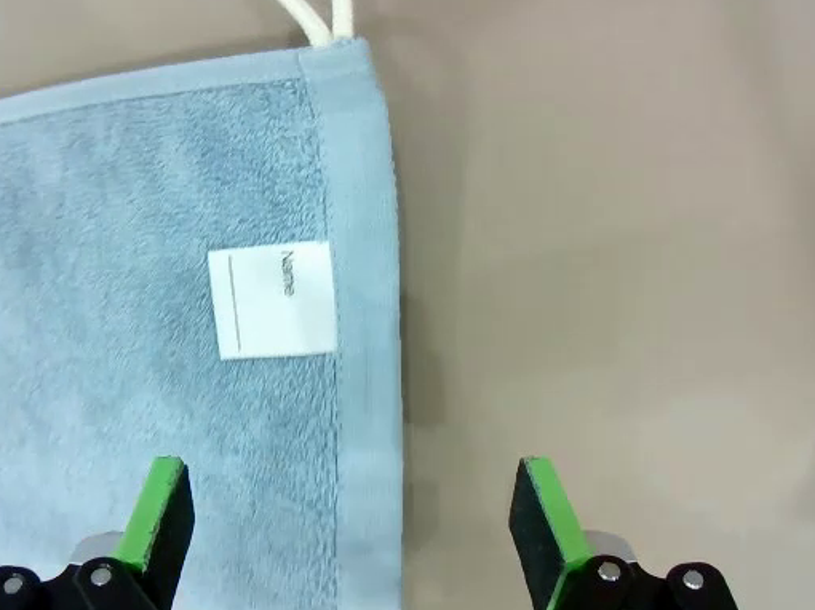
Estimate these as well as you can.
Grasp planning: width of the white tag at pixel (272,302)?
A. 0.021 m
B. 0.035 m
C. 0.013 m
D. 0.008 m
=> B.
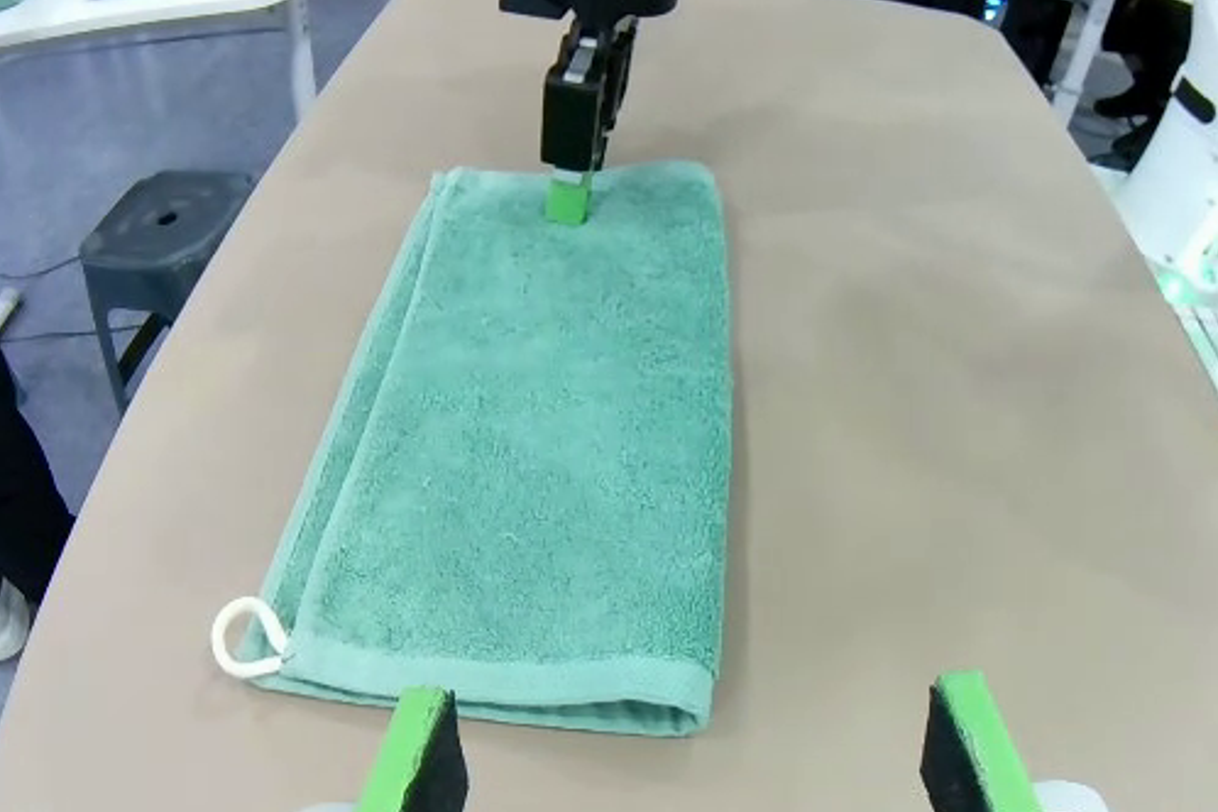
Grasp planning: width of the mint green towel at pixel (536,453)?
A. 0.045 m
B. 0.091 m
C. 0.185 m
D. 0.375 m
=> C.
